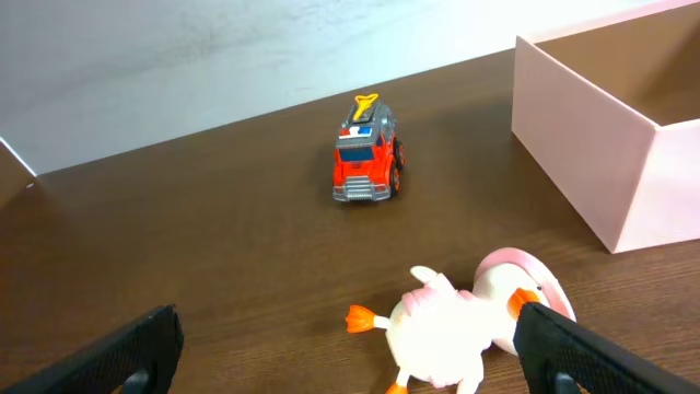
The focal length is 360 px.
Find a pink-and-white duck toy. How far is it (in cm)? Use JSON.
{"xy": [445, 323], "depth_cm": 19.2}
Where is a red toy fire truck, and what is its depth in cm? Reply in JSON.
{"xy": [370, 160], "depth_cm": 32.6}
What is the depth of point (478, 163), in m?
0.363
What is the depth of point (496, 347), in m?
0.220
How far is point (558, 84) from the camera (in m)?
0.282
